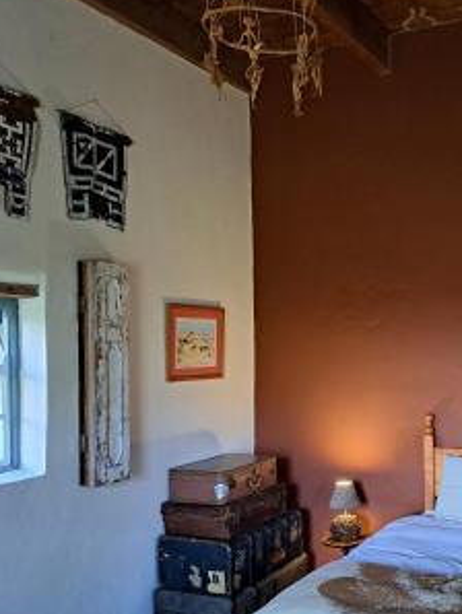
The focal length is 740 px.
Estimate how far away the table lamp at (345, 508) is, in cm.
406.6
